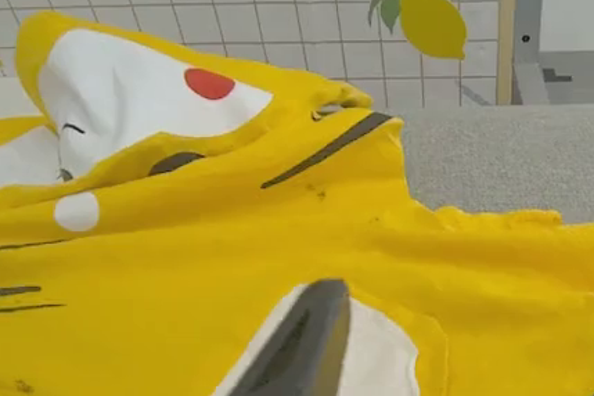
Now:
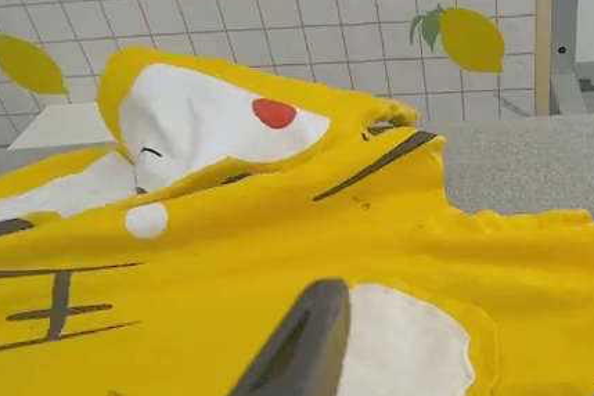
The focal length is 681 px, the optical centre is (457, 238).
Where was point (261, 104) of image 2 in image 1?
[193, 75]
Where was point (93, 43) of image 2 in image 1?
[28, 12]
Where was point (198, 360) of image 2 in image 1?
[99, 372]
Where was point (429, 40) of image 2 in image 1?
[388, 23]
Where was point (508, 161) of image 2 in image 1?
[461, 153]
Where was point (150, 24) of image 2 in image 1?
out of view
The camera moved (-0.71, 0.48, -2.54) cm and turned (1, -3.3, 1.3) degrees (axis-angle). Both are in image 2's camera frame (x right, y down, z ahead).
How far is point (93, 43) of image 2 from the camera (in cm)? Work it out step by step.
In image 1: (28, 12)
Lens distortion: too large to triangulate
Depth ≈ 86.6 cm
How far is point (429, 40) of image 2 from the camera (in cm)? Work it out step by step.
In image 1: (388, 23)
Lens distortion: small
Corrected for the turn = (388, 23) rotated by (-1, 3.3, -1.3) degrees = (423, 38)
Shift in x = 423 - 429 = -6 px, too small to triangulate
Depth ≈ 85.9 cm
